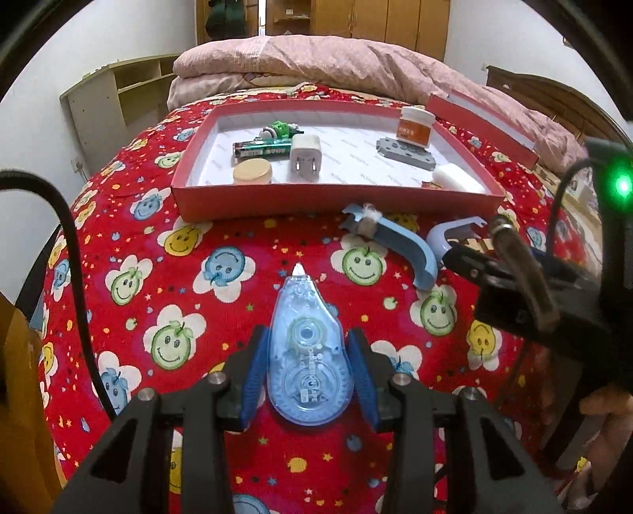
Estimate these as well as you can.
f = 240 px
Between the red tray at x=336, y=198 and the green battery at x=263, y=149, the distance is ninety-four millimetres.
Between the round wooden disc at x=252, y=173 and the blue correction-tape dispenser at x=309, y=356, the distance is one hundred thirty-six millimetres.
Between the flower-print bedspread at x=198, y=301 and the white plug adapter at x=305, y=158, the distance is one hundred thirty-two millimetres.
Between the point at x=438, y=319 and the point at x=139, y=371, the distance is one hundred eighty millimetres.
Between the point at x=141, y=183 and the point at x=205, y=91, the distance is six hundred twenty-five millimetres.
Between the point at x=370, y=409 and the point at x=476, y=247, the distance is one hundred fifty-one millimetres.
